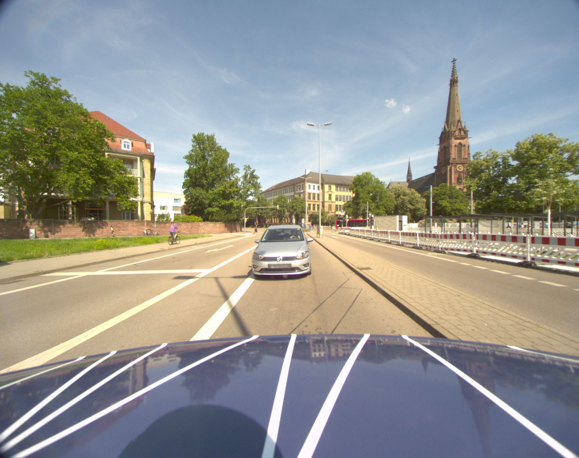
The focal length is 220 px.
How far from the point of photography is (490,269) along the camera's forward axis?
26.4ft

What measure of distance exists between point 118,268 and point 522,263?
58.7ft

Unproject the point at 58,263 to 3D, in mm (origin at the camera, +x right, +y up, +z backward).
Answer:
(-10697, -1576, -10271)

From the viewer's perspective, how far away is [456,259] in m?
10.1

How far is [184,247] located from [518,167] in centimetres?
6660

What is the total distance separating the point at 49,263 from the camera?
10.1 metres

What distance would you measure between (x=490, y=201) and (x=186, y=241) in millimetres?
62220

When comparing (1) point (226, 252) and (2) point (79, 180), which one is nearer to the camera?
(1) point (226, 252)

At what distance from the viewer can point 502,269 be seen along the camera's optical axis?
8.02 meters

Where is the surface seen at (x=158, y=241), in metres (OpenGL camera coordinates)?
(-11.51, -1.08, -19.29)

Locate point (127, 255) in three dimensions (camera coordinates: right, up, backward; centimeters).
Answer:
(-958, -155, -1307)

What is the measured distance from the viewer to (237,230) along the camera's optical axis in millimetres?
50127

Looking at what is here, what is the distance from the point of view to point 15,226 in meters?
25.6

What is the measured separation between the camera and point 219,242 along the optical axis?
23923 millimetres

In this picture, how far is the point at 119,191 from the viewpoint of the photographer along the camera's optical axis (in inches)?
1187

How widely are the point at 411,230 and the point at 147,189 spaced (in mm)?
48293

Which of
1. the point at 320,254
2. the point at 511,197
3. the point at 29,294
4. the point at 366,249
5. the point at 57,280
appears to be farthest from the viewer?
the point at 511,197

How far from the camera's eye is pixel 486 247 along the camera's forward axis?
49.2 ft

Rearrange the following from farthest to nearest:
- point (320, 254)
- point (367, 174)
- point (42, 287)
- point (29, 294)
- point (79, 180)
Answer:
point (367, 174) → point (79, 180) → point (320, 254) → point (42, 287) → point (29, 294)

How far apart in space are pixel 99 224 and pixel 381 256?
35.3 meters

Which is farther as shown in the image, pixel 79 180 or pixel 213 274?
pixel 79 180

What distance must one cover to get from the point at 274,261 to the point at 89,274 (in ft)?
25.5
